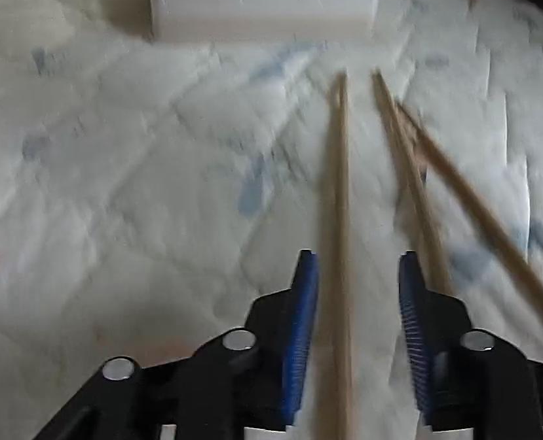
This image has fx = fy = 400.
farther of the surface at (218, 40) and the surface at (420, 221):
The surface at (218, 40).
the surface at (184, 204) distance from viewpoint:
20cm.
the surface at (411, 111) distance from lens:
25cm.
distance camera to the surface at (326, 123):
24cm.
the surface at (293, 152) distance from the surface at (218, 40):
14cm.
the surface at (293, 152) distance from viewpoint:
22cm.
